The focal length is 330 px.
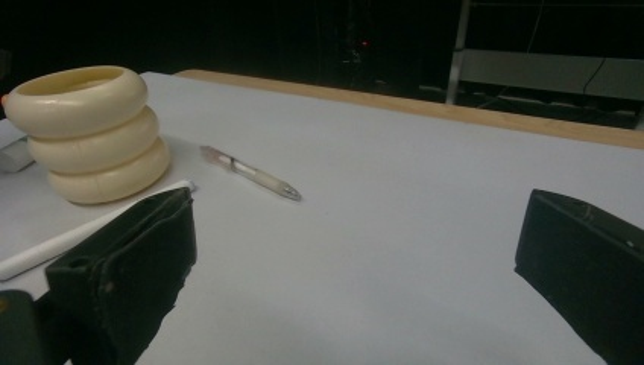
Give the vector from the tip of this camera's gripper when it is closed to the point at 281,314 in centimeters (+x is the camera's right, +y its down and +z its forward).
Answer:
(-3.2, 7.1, 8.2)

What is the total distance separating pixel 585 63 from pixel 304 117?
1.48m

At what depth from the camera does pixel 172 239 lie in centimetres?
7.4

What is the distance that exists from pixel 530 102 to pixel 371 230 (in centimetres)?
198.7

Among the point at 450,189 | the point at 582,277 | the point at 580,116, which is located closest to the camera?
the point at 582,277

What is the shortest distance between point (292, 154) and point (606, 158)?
30.1 centimetres

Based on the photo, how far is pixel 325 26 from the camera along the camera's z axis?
5.026ft

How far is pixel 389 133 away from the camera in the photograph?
37.6cm

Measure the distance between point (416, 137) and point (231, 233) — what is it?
22.3cm

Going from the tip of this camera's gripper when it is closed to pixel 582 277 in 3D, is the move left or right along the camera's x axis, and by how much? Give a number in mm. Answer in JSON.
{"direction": "right", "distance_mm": 47}

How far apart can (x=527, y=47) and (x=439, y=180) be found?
1630mm

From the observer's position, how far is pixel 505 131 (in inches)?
14.33

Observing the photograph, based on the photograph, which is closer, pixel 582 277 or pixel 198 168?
pixel 582 277

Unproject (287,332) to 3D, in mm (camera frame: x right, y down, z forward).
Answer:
(-19, 84, 185)

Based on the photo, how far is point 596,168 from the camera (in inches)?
11.64

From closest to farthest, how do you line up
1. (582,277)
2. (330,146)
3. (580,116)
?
(582,277)
(330,146)
(580,116)

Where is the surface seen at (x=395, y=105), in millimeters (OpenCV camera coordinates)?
(107, -111, 478)

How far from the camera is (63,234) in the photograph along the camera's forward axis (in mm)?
247

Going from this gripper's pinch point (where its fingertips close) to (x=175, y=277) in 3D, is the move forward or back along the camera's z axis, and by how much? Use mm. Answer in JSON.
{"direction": "back", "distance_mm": 36}

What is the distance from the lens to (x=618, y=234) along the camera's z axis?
6.5 cm

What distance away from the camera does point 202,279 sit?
220mm

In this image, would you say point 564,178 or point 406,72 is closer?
point 564,178

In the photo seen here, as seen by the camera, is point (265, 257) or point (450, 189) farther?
point (450, 189)

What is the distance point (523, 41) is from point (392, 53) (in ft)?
2.06

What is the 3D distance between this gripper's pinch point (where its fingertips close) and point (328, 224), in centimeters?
14.6

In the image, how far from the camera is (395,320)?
0.614 ft

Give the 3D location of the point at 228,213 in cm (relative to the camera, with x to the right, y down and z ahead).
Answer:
(-7.7, 2.6, 27.4)
